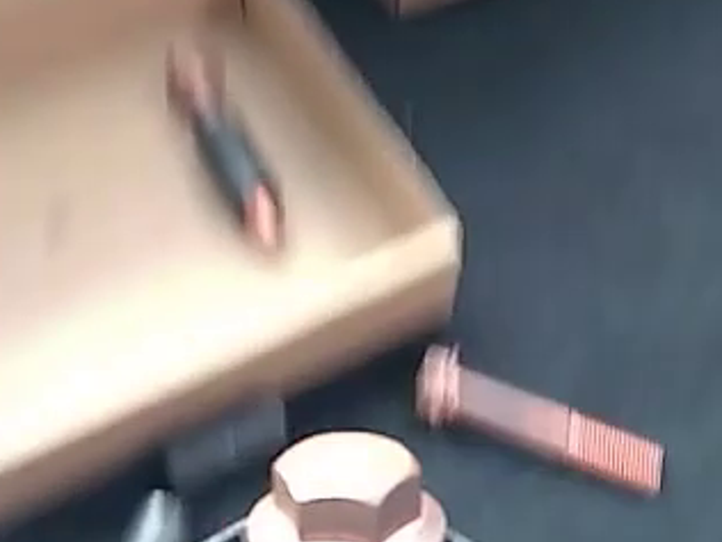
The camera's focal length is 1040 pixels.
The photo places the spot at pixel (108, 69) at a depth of 36.6 cm.
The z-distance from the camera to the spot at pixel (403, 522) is 11.7 cm.
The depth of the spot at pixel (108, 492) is 29.1 cm.
